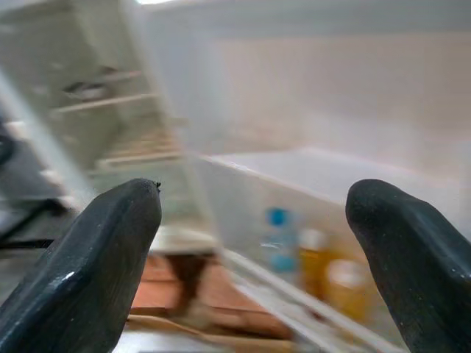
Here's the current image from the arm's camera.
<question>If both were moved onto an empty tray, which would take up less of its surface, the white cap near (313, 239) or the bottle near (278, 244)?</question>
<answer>The white cap</answer>
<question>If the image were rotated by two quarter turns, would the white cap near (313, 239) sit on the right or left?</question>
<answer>Left</answer>
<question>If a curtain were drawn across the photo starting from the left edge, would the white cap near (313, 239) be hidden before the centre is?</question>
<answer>No</answer>
